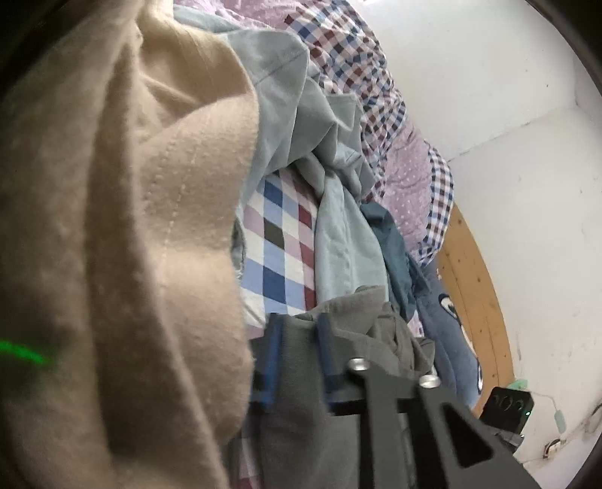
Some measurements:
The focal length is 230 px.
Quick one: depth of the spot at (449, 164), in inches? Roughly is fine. That's 48 inches.
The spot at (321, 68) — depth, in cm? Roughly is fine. That's 36 centimetres.
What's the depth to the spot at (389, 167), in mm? Roughly 685 millimetres from the viewpoint.
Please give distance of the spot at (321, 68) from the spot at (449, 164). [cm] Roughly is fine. Straight line: 132 centimetres.
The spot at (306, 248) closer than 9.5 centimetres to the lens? No
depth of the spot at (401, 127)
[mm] Looks like 681 millimetres.
